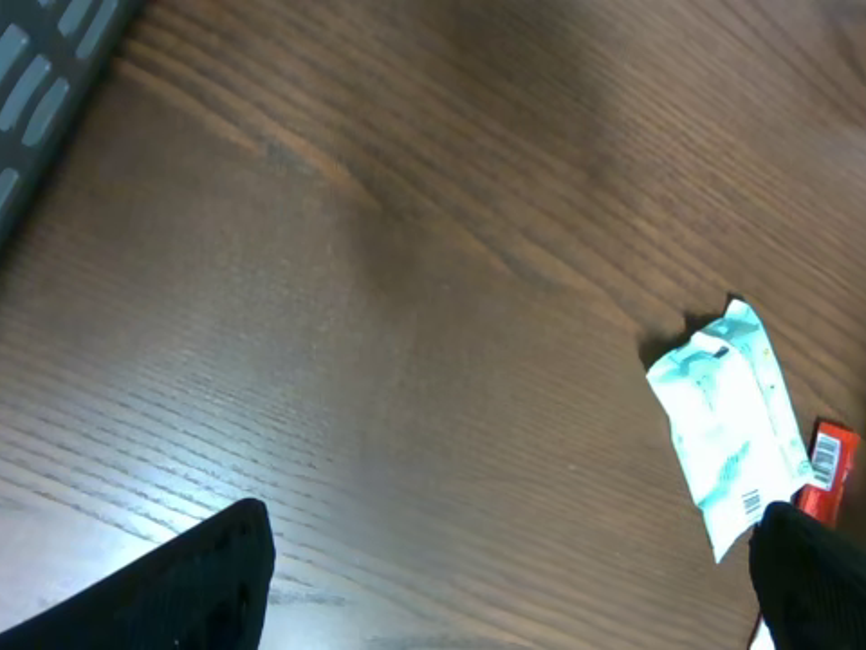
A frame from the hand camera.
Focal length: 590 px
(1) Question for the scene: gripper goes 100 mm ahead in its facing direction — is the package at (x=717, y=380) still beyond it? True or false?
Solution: True
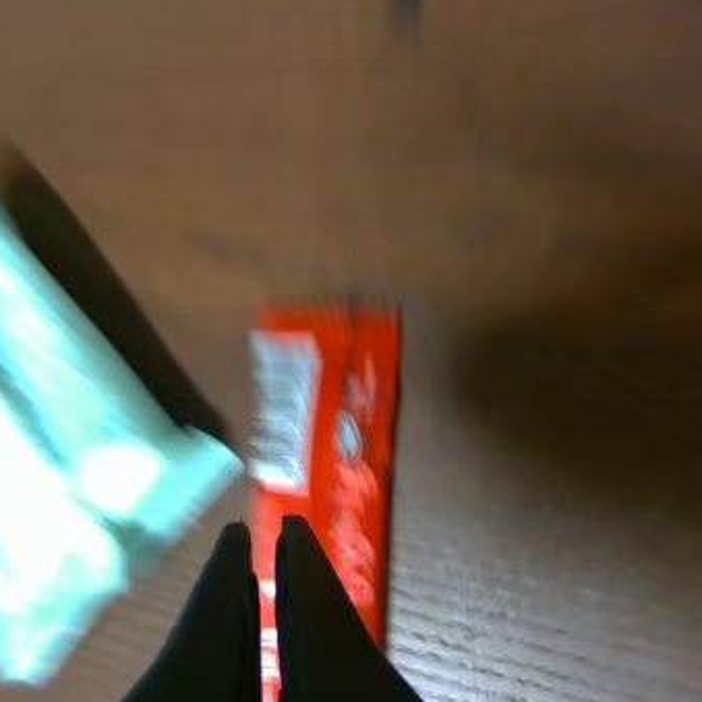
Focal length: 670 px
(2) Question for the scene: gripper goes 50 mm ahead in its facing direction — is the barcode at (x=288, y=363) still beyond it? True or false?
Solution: True
